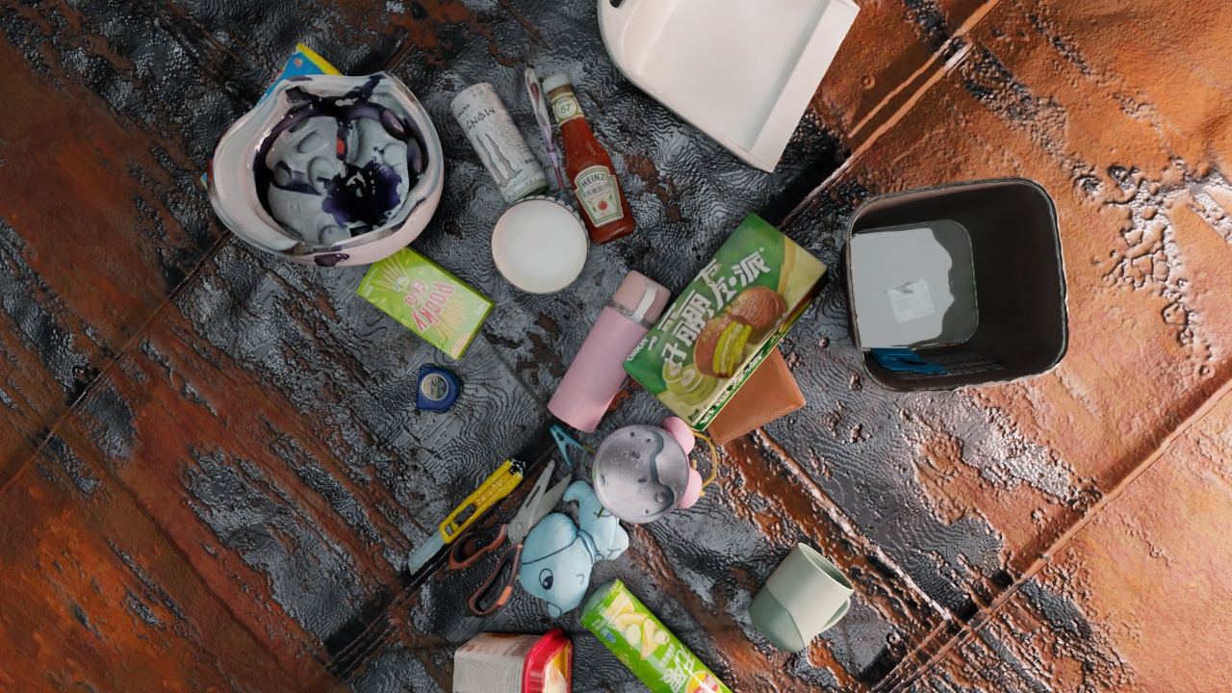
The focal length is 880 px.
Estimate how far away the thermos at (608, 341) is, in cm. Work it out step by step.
Opposite edges: (651, 279), (567, 424)
Physical size across the view ≈ 20.1 cm
Apparent size = √((651 − 567)² + (424 − 279)²) = 168 px
Distance = focal length × physical size ÷ apparent size = 880 × 20.1 ÷ 168 = 105.3 cm
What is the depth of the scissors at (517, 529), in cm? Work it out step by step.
Opposite edges: (554, 461), (471, 611)
Physical size across the view ≈ 21.5 cm
Apparent size = √((554 − 471)² + (611 − 461)²) = 171 px
Distance = focal length × physical size ÷ apparent size = 880 × 21.5 ÷ 171 = 110.6 cm
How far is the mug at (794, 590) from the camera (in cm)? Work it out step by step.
Opposite edges: (834, 565), (769, 641)
Physical size across the view ≈ 11.9 cm
Apparent size = √((834 − 769)² + (641 − 565)²) = 100 px
Distance = focal length × physical size ÷ apparent size = 880 × 11.9 ÷ 100 = 104.7 cm
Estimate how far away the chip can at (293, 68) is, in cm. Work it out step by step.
Opposite edges: (200, 179), (335, 66)
Physical size across the view ≈ 21.7 cm
Apparent size = √((335 − 200)² + (179 − 66)²) = 176 px
Distance = focal length × physical size ÷ apparent size = 880 × 21.7 ÷ 176 = 108.5 cm
